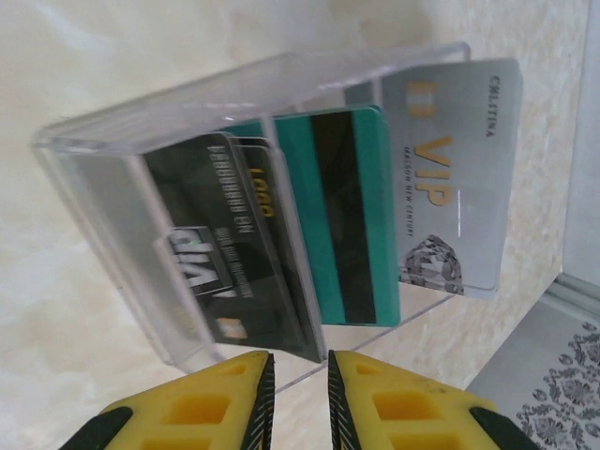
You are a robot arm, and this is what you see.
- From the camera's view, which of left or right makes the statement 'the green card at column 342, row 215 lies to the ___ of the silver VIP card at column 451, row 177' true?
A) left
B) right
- A) left
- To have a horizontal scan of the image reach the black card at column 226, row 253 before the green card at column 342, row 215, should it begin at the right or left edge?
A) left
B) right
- A) left
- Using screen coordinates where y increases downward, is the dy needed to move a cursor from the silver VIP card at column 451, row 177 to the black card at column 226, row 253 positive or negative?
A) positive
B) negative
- A) positive
